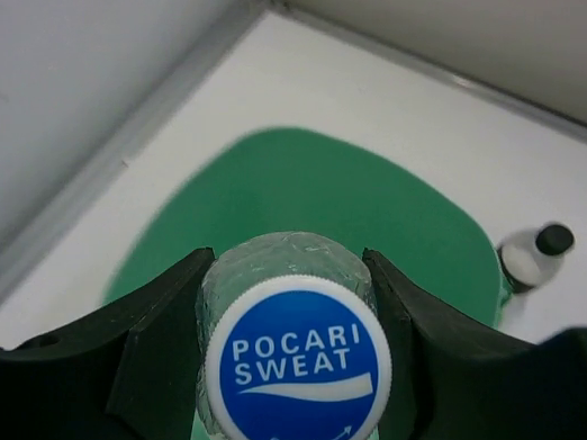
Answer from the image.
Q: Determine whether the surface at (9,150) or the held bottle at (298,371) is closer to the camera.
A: The held bottle at (298,371)
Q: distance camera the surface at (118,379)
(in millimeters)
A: 77 mm
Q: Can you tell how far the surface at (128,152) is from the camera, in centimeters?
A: 62.5 cm
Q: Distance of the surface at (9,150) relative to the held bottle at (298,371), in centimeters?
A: 55.9 cm
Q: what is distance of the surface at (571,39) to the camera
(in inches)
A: 24.6 in
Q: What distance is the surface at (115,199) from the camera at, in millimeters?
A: 583 mm
